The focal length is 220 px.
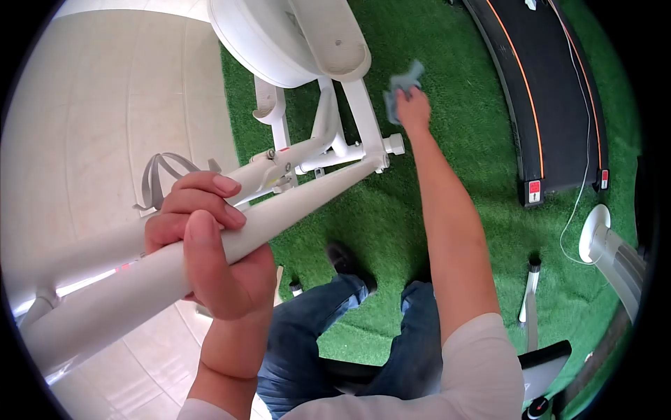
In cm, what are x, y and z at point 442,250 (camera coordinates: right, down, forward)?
(16.8, 6.4, 27.1)

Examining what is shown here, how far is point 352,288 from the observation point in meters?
0.71

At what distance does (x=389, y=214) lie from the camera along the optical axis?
0.75 meters

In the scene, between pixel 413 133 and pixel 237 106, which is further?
pixel 237 106

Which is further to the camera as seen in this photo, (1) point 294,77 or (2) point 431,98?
(2) point 431,98

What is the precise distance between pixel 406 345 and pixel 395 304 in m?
0.56

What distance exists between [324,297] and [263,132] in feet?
2.45

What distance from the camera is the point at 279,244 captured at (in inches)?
43.85

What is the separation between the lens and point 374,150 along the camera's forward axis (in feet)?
1.65

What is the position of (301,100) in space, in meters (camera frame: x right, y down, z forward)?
(-0.095, -0.424, 0.795)

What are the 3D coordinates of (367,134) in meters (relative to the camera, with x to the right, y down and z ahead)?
(0.104, -0.175, 0.506)

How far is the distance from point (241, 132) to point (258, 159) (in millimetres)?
733

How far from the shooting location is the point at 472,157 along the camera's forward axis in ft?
1.88

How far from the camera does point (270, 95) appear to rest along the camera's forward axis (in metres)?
0.67

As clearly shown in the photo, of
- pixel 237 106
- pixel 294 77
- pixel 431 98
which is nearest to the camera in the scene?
pixel 294 77

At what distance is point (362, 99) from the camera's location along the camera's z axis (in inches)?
18.33

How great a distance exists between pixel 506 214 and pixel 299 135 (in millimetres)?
851

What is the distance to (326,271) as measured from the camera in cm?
96.2

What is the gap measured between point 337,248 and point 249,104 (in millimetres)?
792

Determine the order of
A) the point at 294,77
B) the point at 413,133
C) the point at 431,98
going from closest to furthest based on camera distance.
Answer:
1. the point at 413,133
2. the point at 294,77
3. the point at 431,98

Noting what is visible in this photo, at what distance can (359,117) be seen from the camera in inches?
19.35

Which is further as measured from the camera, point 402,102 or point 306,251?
point 306,251

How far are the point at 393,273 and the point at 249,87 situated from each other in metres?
1.08
